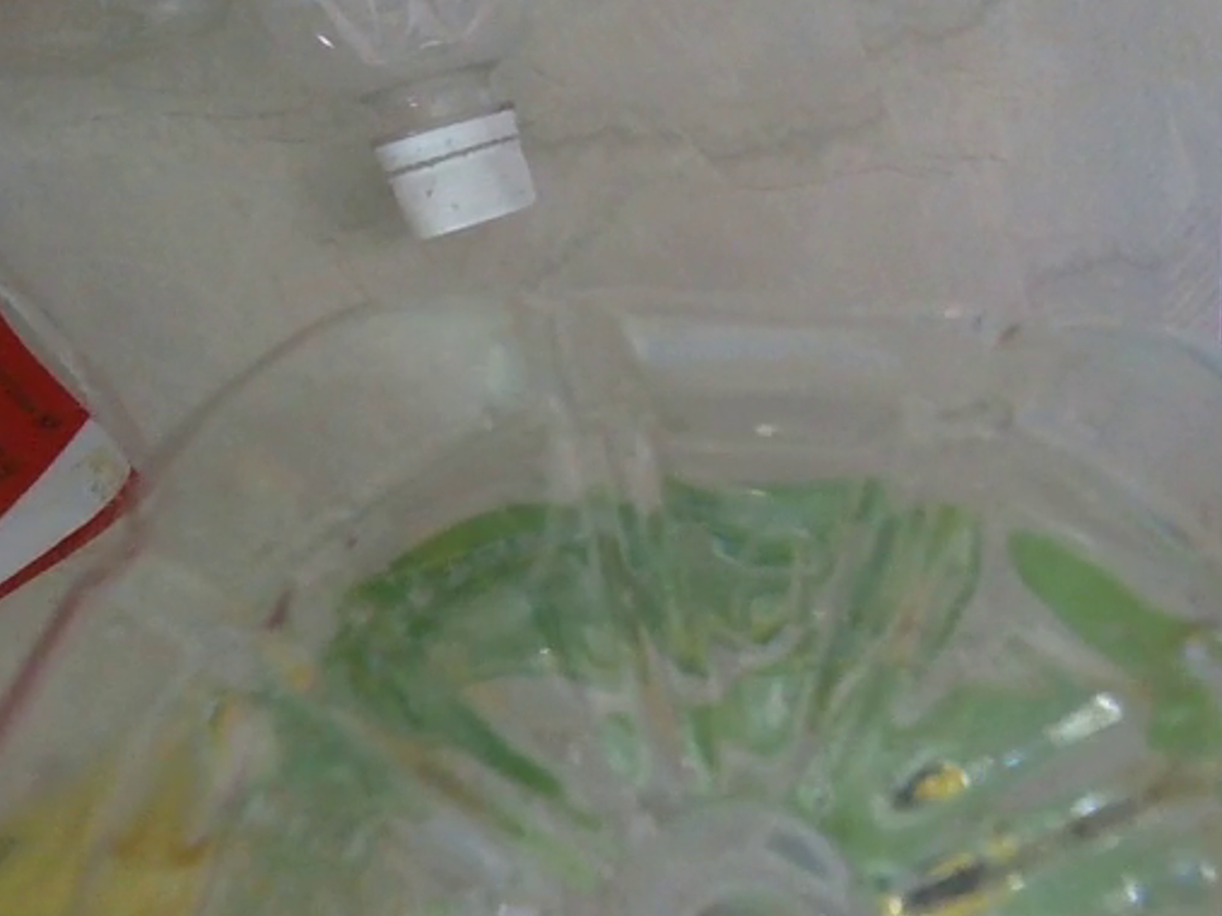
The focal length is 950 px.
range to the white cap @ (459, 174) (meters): 0.20
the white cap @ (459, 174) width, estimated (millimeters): 29
